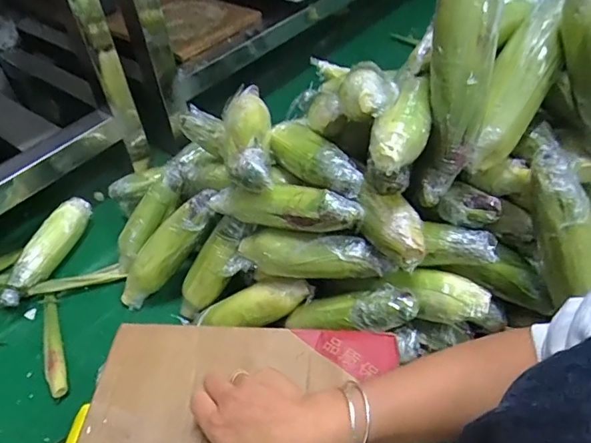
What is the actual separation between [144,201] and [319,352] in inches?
17.85

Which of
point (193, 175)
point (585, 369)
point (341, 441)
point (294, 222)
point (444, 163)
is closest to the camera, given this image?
point (585, 369)

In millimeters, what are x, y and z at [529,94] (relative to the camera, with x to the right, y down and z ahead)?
(254, -138, 503)

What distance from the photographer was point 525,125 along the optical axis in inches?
20.54

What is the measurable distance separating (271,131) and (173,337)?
0.322 meters

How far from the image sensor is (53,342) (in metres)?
0.717

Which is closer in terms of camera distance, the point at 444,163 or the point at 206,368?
the point at 206,368

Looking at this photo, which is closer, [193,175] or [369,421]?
[369,421]

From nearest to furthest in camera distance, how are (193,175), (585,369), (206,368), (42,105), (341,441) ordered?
(585,369) < (341,441) < (206,368) < (193,175) < (42,105)

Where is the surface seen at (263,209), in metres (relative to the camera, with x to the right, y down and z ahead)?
(-0.040, -0.016, 0.590)

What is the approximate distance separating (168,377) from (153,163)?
67.7 centimetres

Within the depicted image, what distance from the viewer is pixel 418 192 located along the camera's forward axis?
56.3 centimetres

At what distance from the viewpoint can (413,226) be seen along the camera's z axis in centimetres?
52.3

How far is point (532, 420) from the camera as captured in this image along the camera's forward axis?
20.2 centimetres

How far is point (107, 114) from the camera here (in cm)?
87.9

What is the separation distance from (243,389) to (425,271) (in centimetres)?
29.6

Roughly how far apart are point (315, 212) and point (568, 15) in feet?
1.079

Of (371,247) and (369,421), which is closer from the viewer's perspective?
(369,421)

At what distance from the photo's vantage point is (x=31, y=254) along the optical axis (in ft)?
2.626

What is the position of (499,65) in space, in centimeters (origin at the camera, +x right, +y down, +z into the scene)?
(22.8, -17.5, 51.8)

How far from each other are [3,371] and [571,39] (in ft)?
2.848

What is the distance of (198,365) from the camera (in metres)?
0.468

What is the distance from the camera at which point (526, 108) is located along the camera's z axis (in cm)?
50.9
